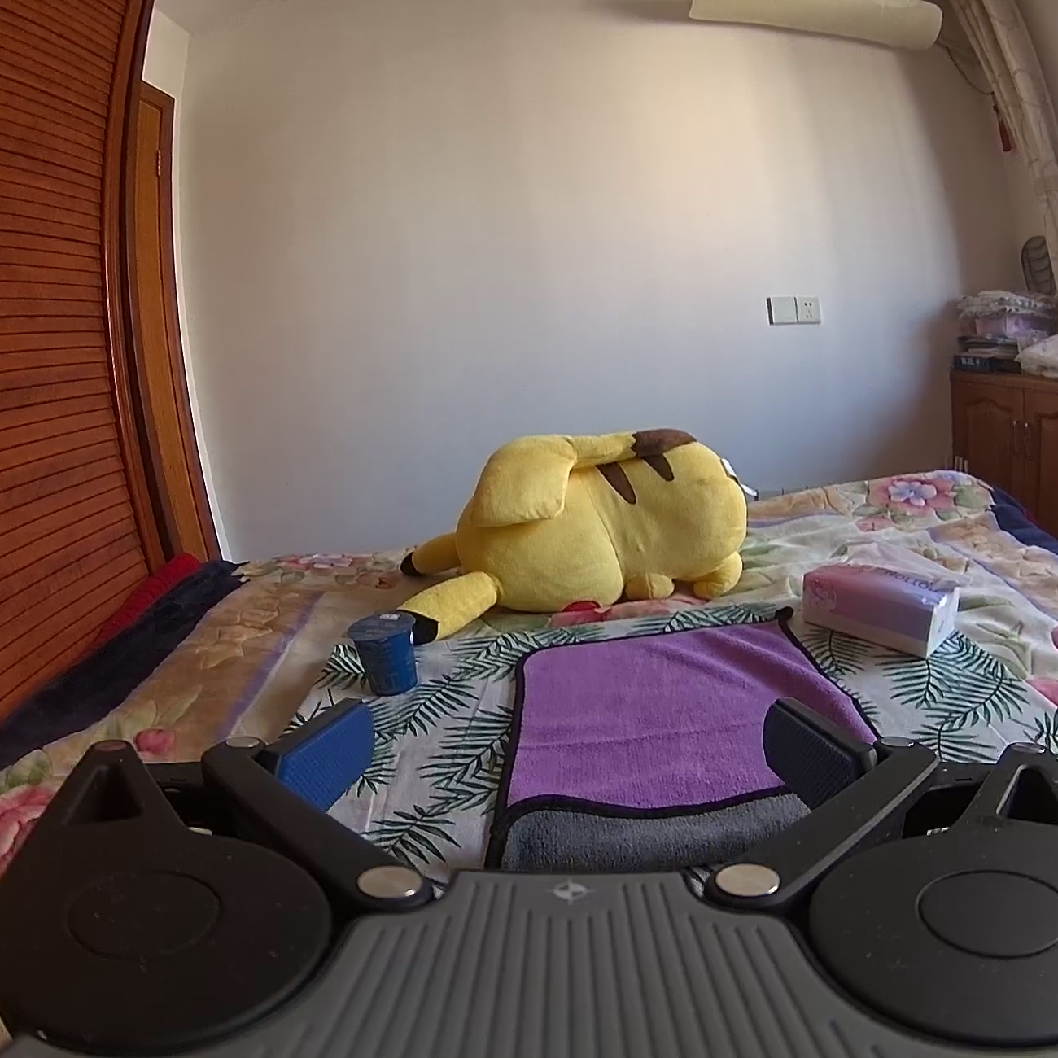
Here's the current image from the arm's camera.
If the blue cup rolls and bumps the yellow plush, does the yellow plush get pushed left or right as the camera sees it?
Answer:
Right
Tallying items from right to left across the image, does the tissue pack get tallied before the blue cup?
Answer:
Yes
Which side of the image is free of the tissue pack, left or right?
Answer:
Left
